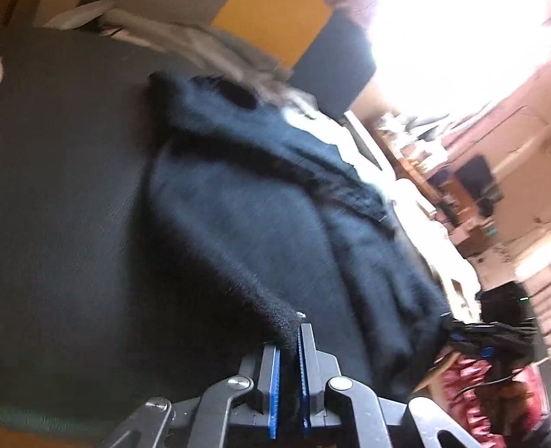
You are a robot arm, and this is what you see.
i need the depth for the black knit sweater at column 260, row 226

226 millimetres

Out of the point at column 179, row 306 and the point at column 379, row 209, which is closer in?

The point at column 179, row 306

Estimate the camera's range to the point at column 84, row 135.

164 millimetres

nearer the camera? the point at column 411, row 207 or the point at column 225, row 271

The point at column 225, row 271

